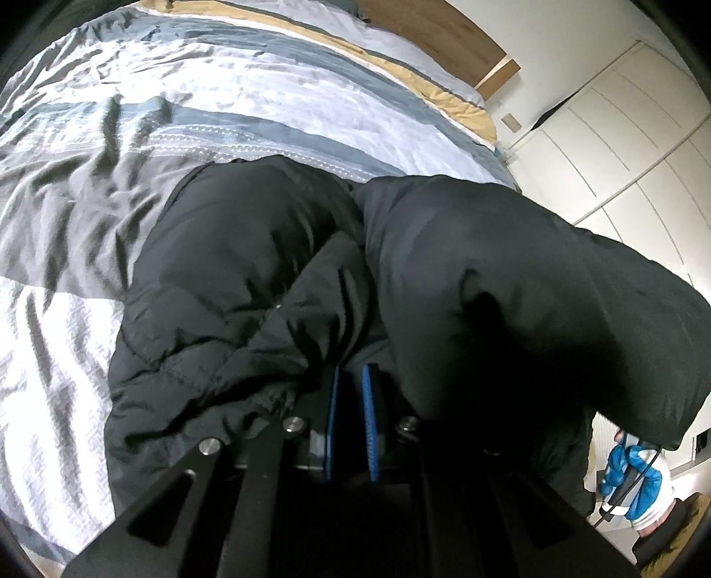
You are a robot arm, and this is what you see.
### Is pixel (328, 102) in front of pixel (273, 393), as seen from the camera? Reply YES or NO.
NO.

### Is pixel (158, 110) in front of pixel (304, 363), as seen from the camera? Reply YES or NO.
NO.

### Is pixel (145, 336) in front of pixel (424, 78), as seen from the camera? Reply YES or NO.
YES.

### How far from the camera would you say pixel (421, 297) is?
Around 10.4 cm.

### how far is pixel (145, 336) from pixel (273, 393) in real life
Around 6.0 cm.

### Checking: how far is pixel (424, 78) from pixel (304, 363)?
Around 122.9 cm.

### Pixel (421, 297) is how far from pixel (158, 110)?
Around 34.3 cm.

